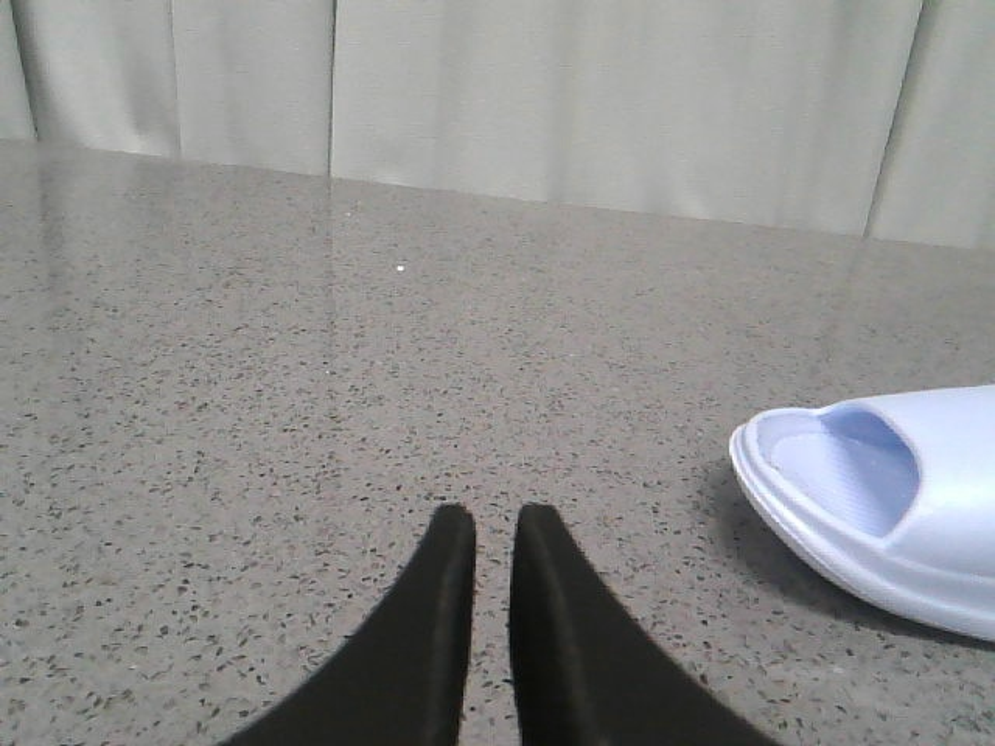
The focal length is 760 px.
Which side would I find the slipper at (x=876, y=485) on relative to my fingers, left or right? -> right
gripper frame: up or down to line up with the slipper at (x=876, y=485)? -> down
